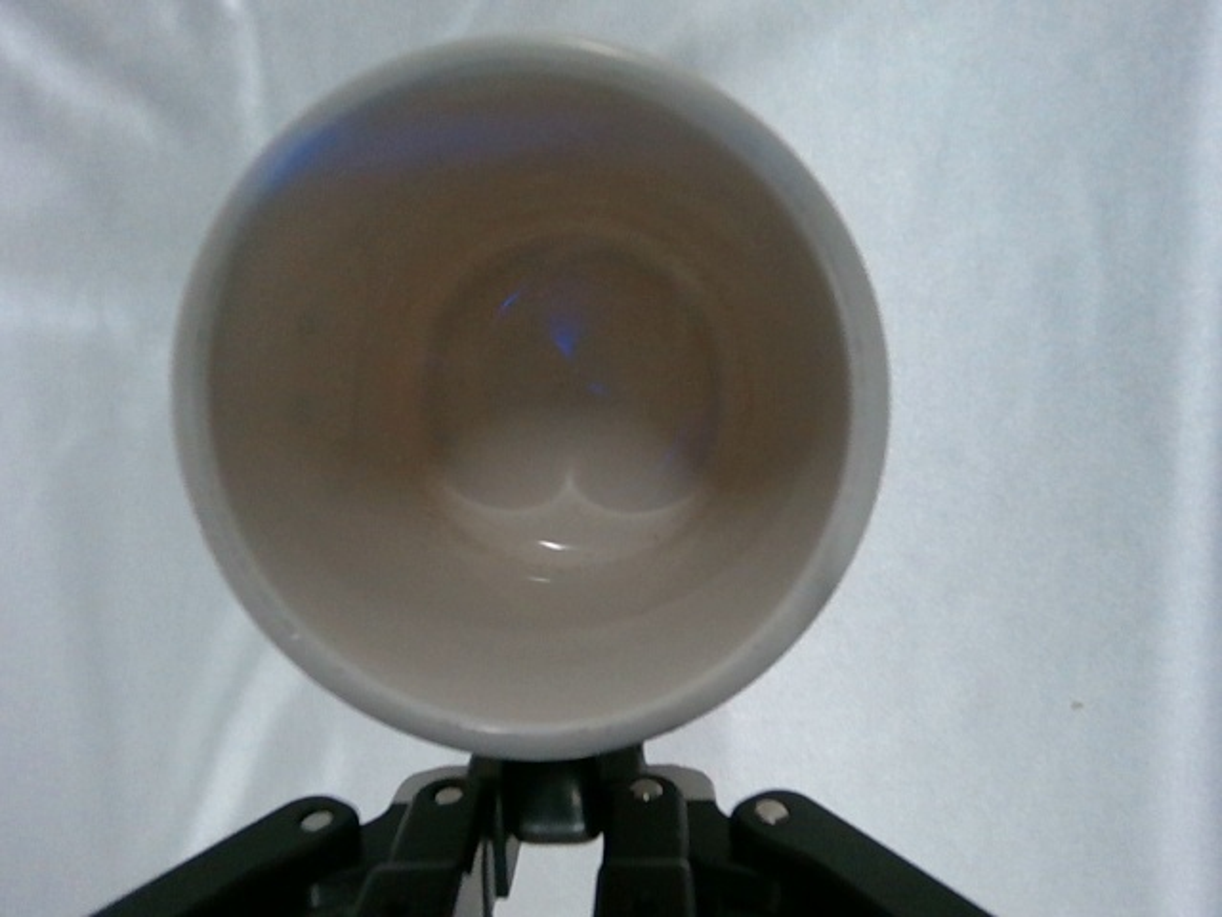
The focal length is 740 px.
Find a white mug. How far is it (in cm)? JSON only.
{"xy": [531, 362], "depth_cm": 17.8}
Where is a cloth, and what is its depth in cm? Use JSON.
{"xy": [999, 698], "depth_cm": 23.9}
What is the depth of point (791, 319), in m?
0.156
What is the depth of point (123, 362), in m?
0.256
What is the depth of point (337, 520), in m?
0.127
